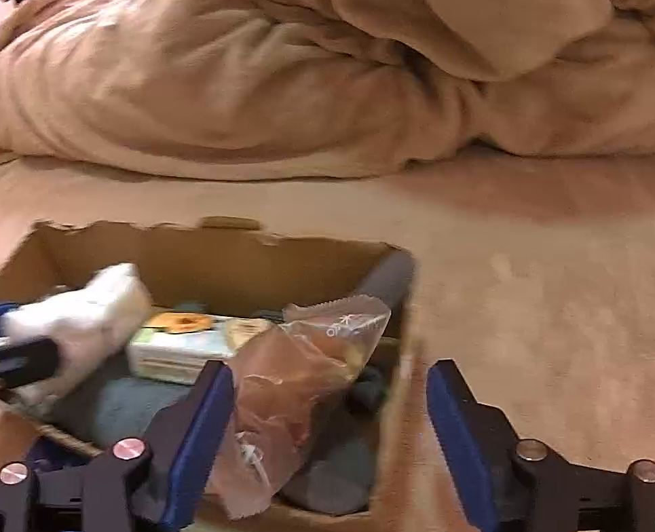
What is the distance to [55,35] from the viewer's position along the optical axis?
434mm

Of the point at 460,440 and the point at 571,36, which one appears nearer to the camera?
the point at 460,440

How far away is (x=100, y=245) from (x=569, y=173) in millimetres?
378

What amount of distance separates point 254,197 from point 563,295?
252mm

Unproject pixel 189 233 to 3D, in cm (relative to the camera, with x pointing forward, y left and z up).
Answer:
(21.3, 7.3, 1.7)

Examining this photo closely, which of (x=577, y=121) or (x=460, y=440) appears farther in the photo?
(x=577, y=121)

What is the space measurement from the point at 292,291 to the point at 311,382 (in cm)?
8.9

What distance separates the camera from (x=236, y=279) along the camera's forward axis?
226 millimetres

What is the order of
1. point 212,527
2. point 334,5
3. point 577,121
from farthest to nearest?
point 577,121, point 334,5, point 212,527

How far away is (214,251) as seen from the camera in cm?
21.7

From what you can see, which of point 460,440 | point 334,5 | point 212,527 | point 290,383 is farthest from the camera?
point 334,5

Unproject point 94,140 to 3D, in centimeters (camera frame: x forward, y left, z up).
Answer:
(40.5, 26.2, 14.0)

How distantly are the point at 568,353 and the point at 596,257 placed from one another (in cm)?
9.0

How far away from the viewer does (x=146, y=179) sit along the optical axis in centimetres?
39.8

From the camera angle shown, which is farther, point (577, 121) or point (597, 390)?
point (577, 121)

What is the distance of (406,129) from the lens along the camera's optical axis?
334 mm

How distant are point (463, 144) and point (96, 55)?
397 millimetres

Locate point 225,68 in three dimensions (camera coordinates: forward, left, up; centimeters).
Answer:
(31.6, 8.5, 16.5)

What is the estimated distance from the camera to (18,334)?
0.147 meters

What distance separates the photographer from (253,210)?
13.30 inches

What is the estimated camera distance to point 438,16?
0.254 metres

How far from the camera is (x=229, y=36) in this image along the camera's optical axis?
0.311 metres

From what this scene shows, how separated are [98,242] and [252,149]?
174 mm
